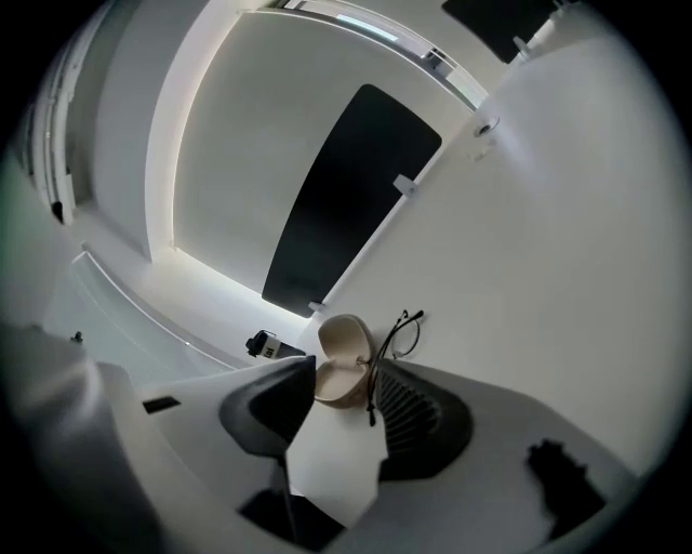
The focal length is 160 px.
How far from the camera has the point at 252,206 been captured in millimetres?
625

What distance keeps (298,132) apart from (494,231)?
0.67m

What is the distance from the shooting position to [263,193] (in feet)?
1.95

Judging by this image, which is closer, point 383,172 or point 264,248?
point 383,172

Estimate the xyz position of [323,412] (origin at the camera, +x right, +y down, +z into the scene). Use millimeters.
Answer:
(-50, 287, 278)

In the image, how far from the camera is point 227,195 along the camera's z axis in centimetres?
59.4

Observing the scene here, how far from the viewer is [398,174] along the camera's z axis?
1.223ft

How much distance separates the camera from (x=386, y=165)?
361mm

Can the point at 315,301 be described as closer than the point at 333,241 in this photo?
No

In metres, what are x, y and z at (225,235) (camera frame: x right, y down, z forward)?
(-0.622, -0.201, 0.702)

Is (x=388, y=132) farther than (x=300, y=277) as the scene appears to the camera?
No

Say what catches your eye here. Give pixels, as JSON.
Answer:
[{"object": "glasses", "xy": [397, 337]}]

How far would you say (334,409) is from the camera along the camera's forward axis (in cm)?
25.5

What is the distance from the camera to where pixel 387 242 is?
0.40 m

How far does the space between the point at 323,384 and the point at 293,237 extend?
0.41 meters

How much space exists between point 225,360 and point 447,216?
0.97m

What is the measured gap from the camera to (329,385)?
26.7cm

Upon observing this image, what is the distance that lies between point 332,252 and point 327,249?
20 millimetres
